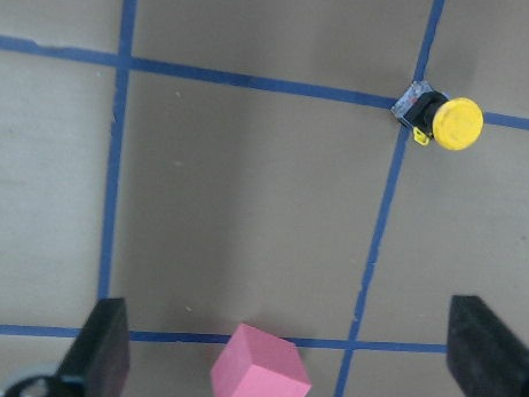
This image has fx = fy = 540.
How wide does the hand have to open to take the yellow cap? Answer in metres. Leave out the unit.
0.037

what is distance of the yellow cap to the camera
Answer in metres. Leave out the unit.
0.383

